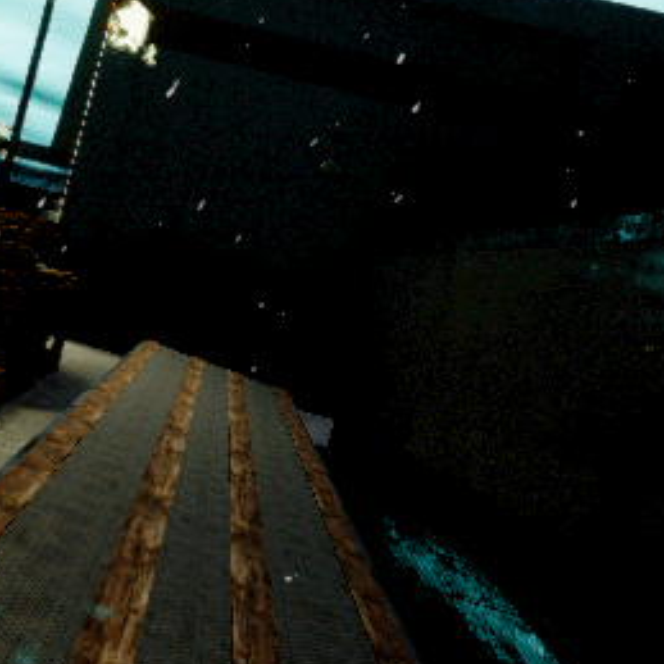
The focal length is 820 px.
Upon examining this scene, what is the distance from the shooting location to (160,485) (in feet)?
15.9

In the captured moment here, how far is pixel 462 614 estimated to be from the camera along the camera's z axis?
9.73 m

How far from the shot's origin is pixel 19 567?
3.10m

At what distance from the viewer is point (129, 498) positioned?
4.44 metres

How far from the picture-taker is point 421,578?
10462mm

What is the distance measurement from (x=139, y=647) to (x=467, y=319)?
651 centimetres

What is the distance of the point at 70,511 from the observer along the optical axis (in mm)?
3886

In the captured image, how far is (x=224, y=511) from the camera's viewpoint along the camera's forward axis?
4942mm

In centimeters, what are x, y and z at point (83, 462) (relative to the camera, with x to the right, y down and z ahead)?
(-148, 76, 470)

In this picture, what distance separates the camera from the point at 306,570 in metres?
4.54

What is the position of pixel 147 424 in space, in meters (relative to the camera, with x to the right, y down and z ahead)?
(-1.47, 0.71, 6.32)

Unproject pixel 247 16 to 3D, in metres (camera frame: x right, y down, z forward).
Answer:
(-2.10, -7.65, 19.18)

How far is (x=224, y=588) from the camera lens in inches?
150
